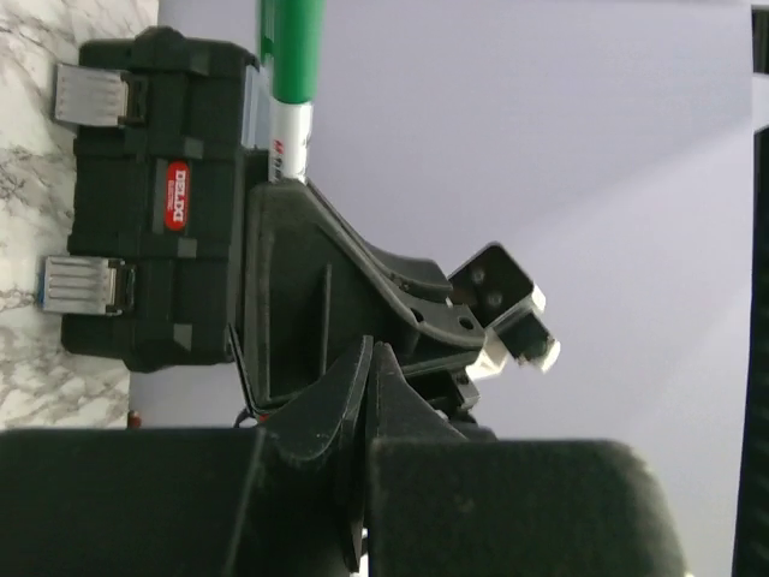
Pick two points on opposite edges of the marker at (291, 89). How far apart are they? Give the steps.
Actual size ≈ 1.1 cm
Edges: (271, 88), (316, 92)
Size in the image = √((316 − 271)² + (92 − 88)²) = 45 px
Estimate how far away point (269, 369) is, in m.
0.16
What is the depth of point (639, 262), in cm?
72.4
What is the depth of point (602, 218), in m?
0.73
